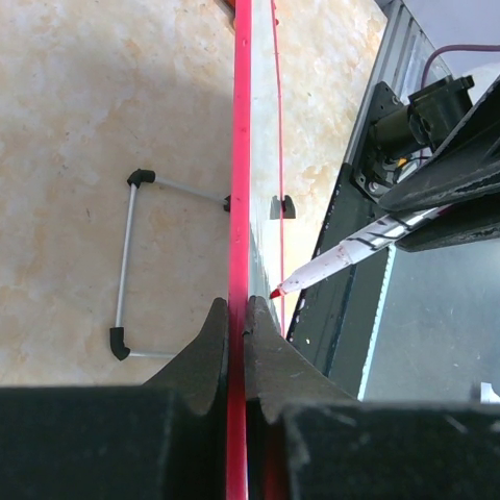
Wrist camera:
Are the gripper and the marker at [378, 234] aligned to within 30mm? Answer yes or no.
No.
